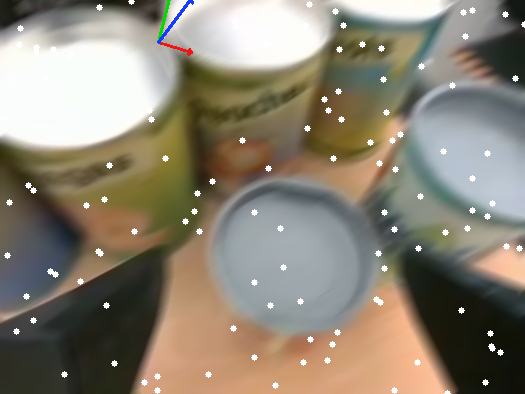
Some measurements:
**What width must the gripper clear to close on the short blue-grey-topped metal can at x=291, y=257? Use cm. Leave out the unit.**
6.3

